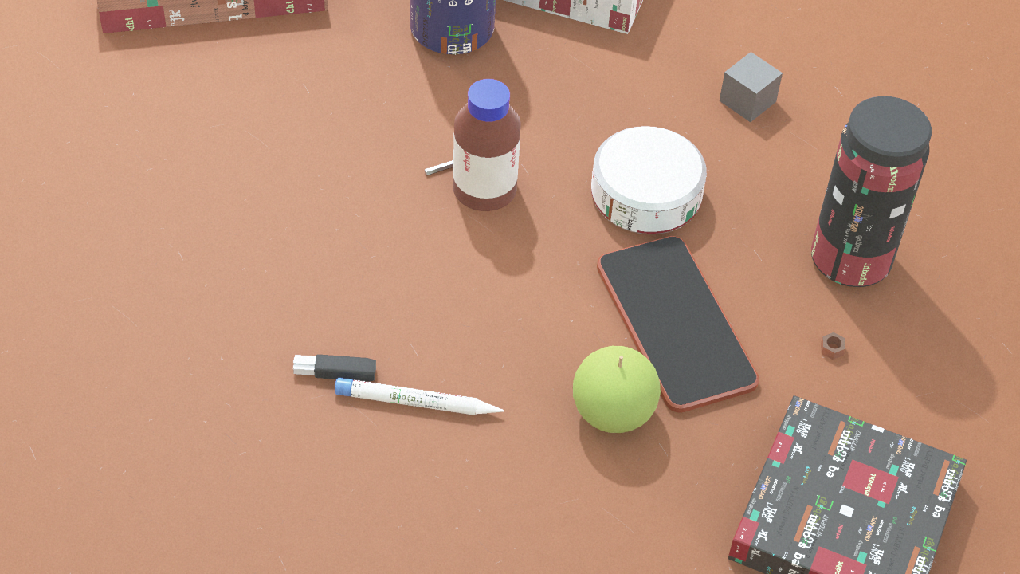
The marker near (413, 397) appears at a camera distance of one hundred twenty-five centimetres.
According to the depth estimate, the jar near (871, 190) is one hundred twenty-five centimetres from the camera.
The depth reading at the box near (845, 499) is one hundred twenty centimetres.
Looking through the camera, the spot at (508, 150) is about one hundred thirty-three centimetres away.
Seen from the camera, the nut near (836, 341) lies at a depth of one hundred thirty centimetres.
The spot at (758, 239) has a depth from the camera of one hundred thirty-six centimetres.
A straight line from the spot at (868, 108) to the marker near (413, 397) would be thirty-seven centimetres long.
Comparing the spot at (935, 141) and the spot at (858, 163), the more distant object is the spot at (935, 141).
